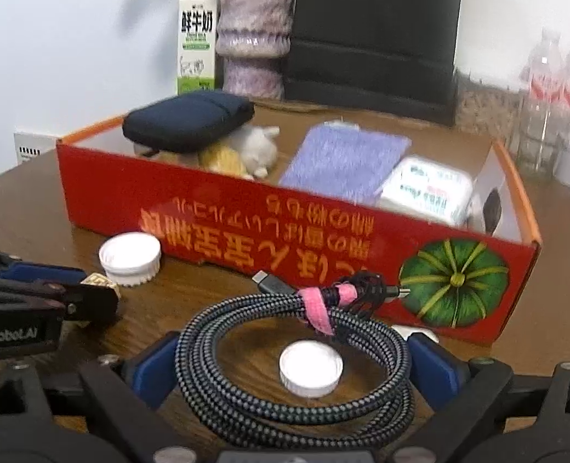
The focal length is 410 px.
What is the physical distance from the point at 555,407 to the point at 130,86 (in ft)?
3.34

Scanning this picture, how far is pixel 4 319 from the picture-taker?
11.0 centimetres

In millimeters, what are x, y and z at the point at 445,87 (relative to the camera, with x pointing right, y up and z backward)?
(236, 215, -546)

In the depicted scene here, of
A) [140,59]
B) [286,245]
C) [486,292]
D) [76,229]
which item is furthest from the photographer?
[140,59]

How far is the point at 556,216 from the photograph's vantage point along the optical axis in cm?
40.0

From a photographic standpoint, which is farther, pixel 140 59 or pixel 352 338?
pixel 140 59

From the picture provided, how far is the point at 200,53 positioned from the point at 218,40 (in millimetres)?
52

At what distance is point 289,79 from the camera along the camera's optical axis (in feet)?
2.09

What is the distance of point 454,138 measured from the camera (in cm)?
38.7

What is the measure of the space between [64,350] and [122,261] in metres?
0.07

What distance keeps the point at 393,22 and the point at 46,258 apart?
1.790 feet

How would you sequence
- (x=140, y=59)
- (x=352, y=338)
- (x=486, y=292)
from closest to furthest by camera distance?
1. (x=352, y=338)
2. (x=486, y=292)
3. (x=140, y=59)

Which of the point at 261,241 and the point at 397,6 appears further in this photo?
the point at 397,6

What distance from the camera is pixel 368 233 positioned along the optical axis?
212 mm

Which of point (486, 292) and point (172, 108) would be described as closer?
point (486, 292)

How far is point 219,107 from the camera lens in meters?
0.34

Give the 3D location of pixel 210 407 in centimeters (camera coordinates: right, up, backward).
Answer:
(-2.2, -5.1, -10.9)

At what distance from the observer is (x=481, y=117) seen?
0.55m

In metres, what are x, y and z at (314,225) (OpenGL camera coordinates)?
(0.016, 0.003, -0.222)

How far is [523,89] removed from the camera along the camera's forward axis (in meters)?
0.51

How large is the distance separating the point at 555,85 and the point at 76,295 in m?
0.70

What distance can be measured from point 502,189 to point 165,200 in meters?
0.25

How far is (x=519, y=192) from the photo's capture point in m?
0.24
